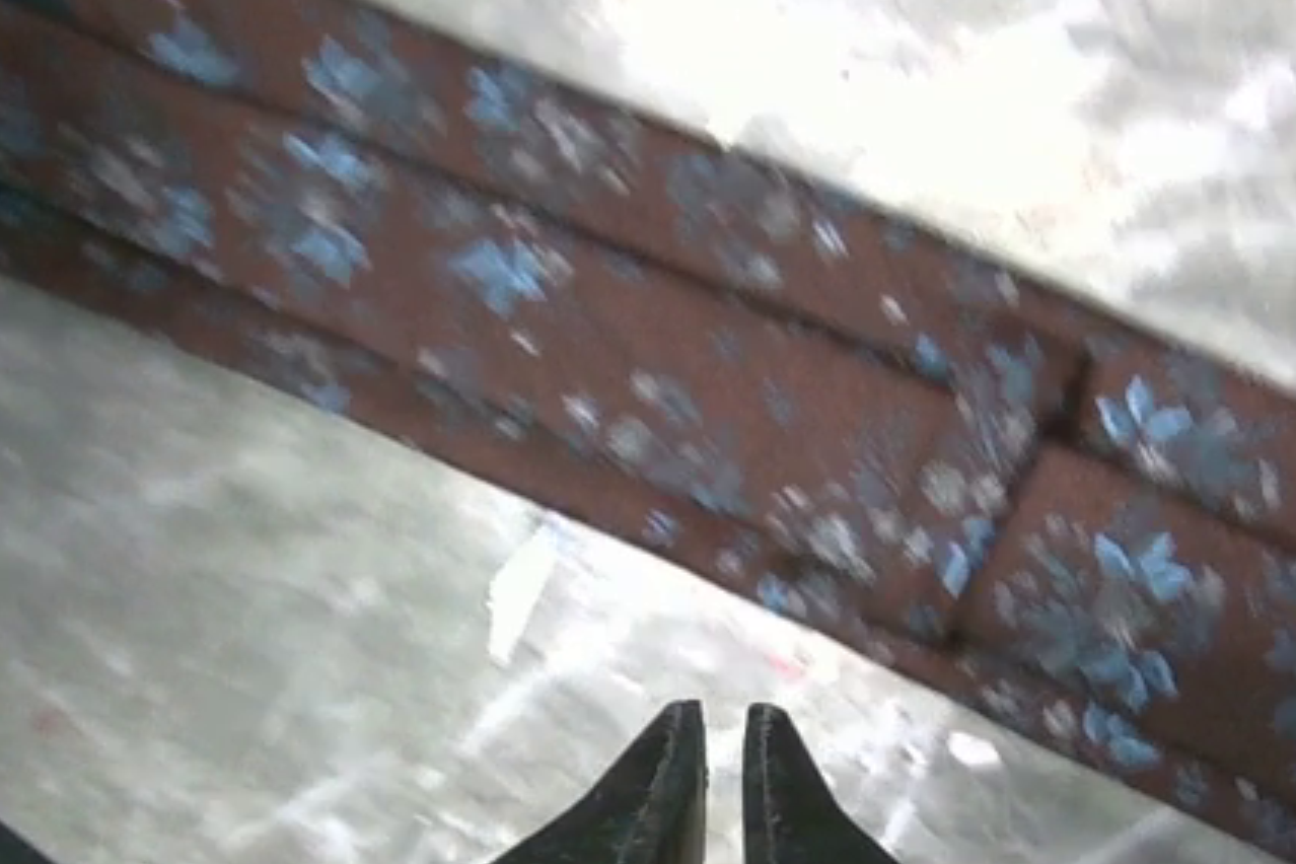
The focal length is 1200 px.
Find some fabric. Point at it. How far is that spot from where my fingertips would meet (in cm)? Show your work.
Where the fingertips would meet: pixel (720, 735), depth ≈ 14.9 cm
Fabric: pixel (1221, 594), depth ≈ 17.0 cm
Forward = object depth - fingertip depth = 17.0 - 14.9 = 2.1 cm
Right of the fingertips ≈ 7.1 cm
Down from the fingertips ≈ -1.7 cm
Total distance = sqrt(forward^2 + right^2 + down^2) = sqrt(2.1^2 + 7.1^2 + (-1.7)^2) = 7.6 cm
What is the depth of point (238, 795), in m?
0.249
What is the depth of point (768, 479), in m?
0.194
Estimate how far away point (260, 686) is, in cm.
24.3
